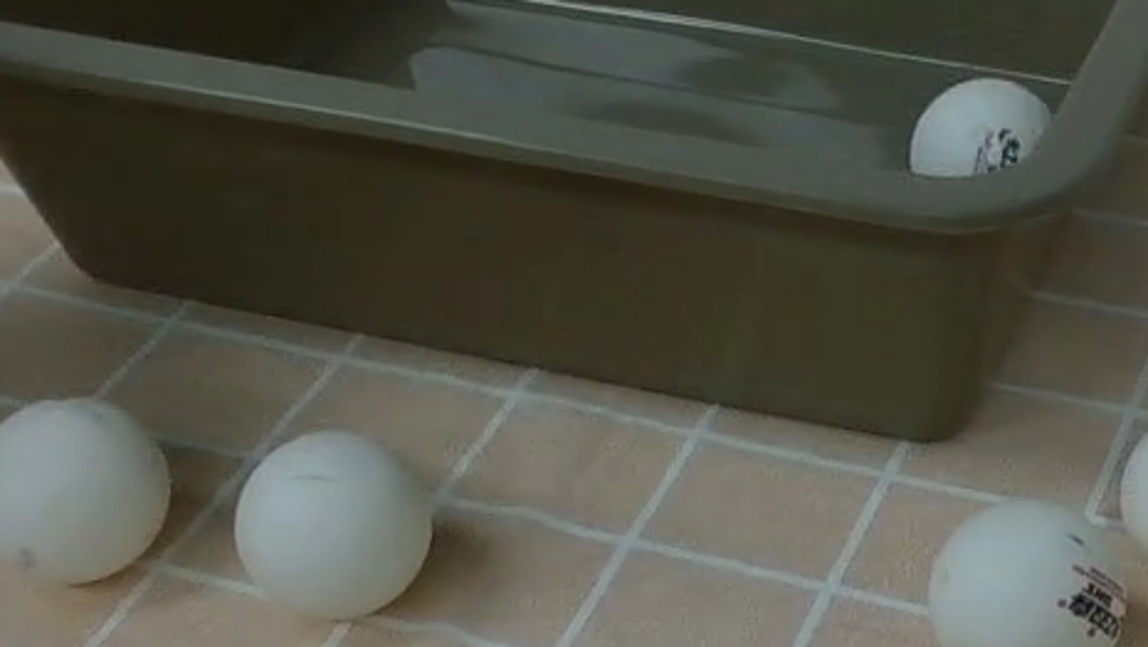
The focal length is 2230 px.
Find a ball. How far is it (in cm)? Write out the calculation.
Position in the image: (1033, 571)
Opposite edges: (929, 600), (1124, 600)
Span in pixels = 1124 − 929 = 195 px
True span ≈ 3.9 cm
Depth = focal length × true span ÷ span in pixels = 2230 × 3.9 ÷ 195 = 44.6 cm
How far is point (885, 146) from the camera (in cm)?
63.3
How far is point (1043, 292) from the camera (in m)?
0.577
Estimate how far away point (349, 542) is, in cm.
46.8
